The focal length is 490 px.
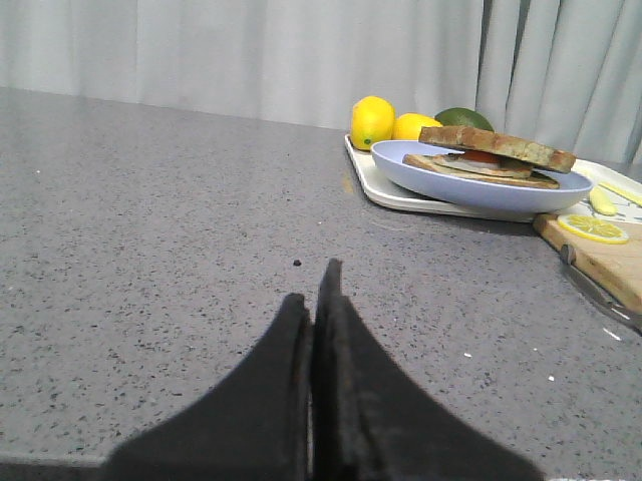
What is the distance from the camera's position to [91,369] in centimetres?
22.4

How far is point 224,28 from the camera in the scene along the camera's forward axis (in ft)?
2.354

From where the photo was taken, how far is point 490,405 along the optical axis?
9.30 inches

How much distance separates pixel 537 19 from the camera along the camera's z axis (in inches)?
29.11

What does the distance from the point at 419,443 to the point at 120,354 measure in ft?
0.682

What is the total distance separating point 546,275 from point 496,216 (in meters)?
0.099

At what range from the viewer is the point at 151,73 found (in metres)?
0.735

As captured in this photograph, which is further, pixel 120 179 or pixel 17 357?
pixel 120 179

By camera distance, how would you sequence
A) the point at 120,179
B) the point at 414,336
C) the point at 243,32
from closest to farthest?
the point at 414,336 < the point at 120,179 < the point at 243,32

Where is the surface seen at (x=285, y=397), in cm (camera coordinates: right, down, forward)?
(-0.5, 2.7, 7.3)

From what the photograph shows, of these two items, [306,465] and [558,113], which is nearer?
[306,465]

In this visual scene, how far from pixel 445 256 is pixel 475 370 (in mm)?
137

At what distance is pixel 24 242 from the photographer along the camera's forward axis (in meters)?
0.324

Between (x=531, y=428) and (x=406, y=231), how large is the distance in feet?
0.700

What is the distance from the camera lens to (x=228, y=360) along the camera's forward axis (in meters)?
0.242

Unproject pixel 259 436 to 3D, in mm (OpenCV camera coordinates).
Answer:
(-8, 27, 62)

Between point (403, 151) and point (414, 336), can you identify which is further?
point (403, 151)

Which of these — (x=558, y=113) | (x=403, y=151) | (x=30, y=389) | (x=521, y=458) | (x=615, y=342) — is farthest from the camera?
(x=558, y=113)

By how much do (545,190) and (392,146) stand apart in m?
0.210

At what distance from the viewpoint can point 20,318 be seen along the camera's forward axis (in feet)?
0.822

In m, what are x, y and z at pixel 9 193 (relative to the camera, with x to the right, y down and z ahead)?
(-0.246, -0.019, 0.391)

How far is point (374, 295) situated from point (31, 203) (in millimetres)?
270

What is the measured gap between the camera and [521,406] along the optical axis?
9.38 inches
